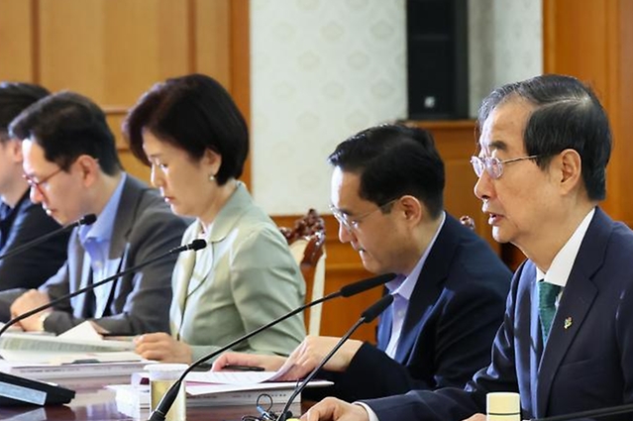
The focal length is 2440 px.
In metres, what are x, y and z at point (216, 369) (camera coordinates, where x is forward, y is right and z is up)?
(4.62, -0.19, -0.30)

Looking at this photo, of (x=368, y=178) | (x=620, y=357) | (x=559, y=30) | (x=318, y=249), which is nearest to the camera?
(x=620, y=357)

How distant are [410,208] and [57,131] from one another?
1776 mm

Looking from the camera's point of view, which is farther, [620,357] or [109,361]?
[109,361]

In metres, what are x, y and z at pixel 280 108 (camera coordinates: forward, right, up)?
(10.89, -0.16, 0.45)

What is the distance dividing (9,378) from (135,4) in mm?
6460

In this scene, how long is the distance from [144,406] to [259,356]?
0.68m

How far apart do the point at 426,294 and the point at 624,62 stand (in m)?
4.55

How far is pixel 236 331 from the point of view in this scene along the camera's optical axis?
5.41 m

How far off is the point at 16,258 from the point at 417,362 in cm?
281

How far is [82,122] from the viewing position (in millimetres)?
6290

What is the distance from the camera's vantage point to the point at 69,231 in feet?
23.0

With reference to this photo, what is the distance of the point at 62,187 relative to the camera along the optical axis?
6.24 meters

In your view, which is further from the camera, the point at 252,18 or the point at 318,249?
the point at 252,18

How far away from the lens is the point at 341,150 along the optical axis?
481 centimetres

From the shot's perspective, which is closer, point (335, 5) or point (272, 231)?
point (272, 231)

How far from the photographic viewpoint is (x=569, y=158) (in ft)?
12.0

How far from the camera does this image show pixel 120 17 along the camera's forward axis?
10.6m

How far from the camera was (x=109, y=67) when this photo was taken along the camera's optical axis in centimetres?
1065

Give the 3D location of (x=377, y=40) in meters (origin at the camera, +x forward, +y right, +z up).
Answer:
(11.02, 0.28, 0.77)

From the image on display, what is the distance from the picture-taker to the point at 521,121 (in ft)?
12.0

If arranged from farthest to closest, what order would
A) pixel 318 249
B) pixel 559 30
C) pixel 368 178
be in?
pixel 559 30 > pixel 318 249 > pixel 368 178

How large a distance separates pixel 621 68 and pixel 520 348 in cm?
526
